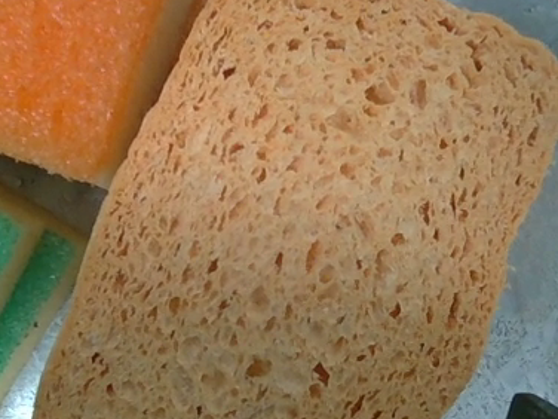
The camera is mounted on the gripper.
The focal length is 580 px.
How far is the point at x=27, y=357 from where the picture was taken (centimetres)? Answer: 15 cm
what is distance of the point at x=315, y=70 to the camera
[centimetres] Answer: 9 cm
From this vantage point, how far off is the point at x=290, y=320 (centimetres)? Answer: 9 cm
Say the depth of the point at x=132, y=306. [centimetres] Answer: 9 cm
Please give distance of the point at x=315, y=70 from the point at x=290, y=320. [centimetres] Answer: 4 cm
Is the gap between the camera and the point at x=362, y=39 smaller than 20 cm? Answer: yes
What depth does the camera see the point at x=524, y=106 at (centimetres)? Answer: 10 cm
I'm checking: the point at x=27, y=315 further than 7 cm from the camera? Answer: yes
